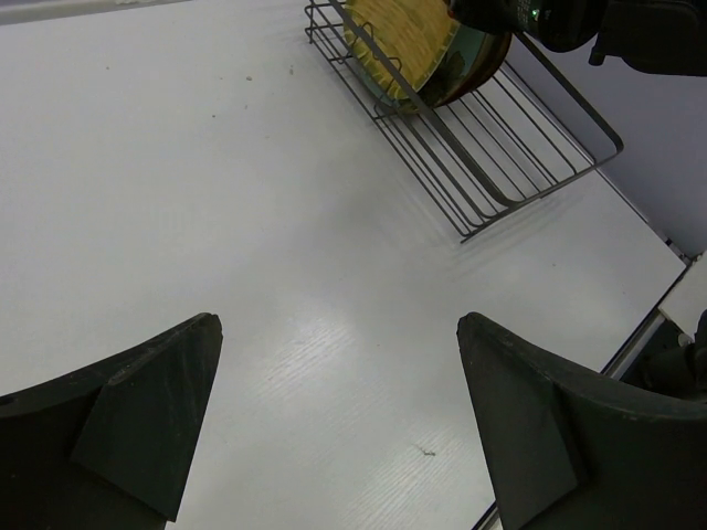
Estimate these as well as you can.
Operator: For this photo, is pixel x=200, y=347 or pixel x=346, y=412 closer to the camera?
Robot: pixel x=200, y=347
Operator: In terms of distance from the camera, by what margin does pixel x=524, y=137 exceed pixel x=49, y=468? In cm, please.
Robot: 59.8
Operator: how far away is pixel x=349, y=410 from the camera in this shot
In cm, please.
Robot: 39.3
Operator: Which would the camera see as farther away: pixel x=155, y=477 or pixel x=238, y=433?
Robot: pixel x=238, y=433
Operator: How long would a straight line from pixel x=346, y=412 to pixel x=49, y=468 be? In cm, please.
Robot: 34.1
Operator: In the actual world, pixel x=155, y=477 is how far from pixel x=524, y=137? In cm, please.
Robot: 69.1
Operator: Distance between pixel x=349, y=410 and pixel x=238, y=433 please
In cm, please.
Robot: 9.9
